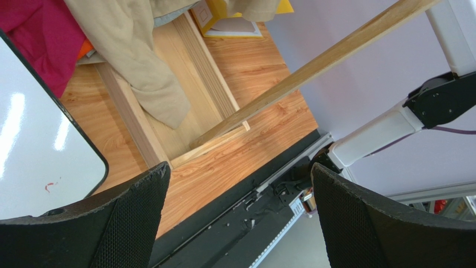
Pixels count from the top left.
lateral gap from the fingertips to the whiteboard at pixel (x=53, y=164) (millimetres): 234 to the left
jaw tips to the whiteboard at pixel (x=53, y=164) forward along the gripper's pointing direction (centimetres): 8.1
